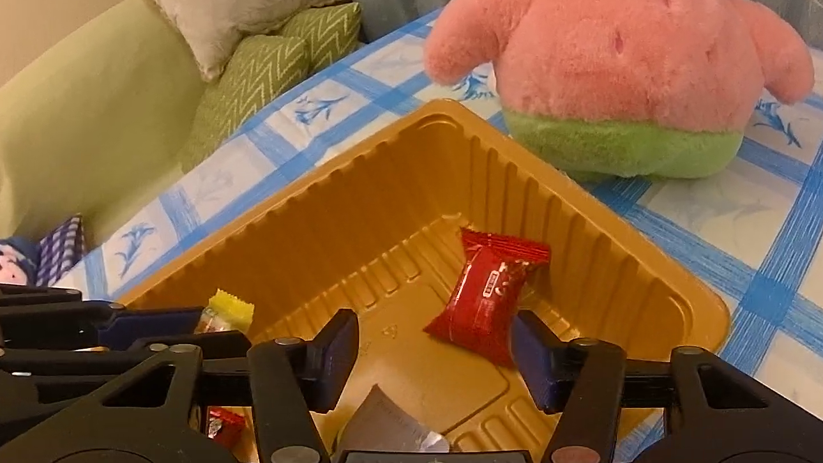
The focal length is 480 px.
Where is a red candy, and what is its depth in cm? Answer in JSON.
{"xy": [488, 298], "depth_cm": 22.6}
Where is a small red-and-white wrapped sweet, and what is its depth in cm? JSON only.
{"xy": [224, 426], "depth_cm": 22.2}
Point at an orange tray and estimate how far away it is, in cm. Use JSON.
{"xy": [660, 260], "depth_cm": 17.5}
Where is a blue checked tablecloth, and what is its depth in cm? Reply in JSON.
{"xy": [820, 225], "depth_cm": 22.9}
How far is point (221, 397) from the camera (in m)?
0.084
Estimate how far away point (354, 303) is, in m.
0.282
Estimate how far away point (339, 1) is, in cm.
108.9
